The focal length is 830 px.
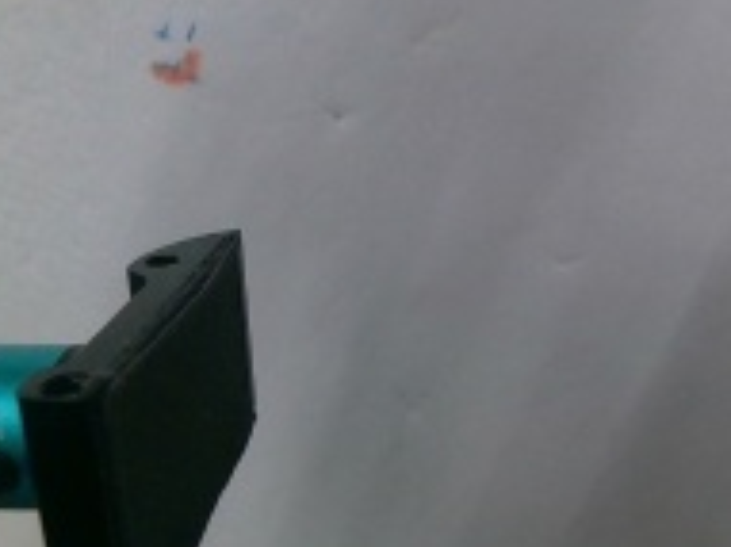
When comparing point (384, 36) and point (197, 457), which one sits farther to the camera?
point (384, 36)

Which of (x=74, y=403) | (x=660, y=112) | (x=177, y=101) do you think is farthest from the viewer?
(x=177, y=101)

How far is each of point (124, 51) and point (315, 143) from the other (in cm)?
3.8

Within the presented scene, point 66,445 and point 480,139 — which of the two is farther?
point 480,139

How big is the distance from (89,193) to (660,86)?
3.91 inches

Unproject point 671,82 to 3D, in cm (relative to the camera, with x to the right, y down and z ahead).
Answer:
(4.6, -2.9, 12.0)

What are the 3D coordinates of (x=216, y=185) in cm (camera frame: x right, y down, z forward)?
(-2.5, -1.5, 14.5)

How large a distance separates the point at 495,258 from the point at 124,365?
0.073 m

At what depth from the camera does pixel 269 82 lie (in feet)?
0.454

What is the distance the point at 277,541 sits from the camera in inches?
6.19

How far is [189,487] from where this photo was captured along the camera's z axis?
8.5 centimetres

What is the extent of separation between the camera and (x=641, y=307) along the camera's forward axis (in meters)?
0.128

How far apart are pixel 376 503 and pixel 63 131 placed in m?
0.086

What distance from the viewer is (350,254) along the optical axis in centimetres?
14.0

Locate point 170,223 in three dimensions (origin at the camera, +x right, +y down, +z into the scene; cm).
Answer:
(-3.4, -0.9, 14.9)

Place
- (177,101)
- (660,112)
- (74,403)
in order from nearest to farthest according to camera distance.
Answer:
(74,403) < (660,112) < (177,101)

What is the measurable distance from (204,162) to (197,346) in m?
0.063

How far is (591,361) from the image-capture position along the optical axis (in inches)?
5.21

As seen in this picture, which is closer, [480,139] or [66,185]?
[480,139]

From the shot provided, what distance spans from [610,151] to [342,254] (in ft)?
0.154

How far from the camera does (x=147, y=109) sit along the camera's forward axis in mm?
146

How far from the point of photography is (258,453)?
0.155 metres

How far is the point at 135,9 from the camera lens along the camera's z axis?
0.144m
